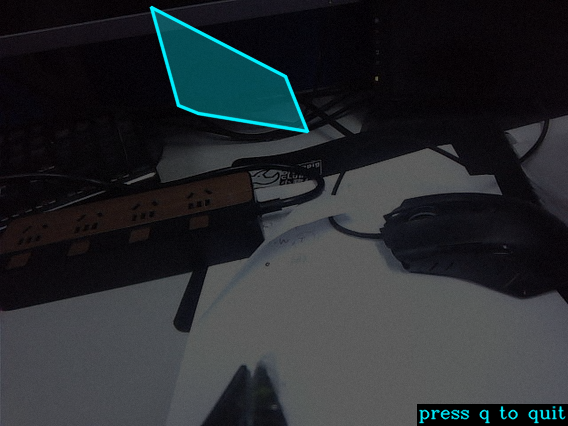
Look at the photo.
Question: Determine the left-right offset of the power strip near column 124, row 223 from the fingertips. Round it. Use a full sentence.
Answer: The left/right gap between the gripper fingers and the power strip near column 124, row 223 measures 12 cm left.

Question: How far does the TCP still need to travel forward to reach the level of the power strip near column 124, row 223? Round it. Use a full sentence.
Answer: Measured along the approach axis, the fingertips are short of the power strip near column 124, row 223 by 19 cm.

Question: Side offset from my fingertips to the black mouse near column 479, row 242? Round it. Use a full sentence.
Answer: Compared with the fingertips, the black mouse near column 479, row 242 sits off to the side by 12 cm right.

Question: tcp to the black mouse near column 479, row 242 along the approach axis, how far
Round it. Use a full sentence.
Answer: Along where the gripper points, the separation between its tips and the black mouse near column 479, row 242 is 14 cm.

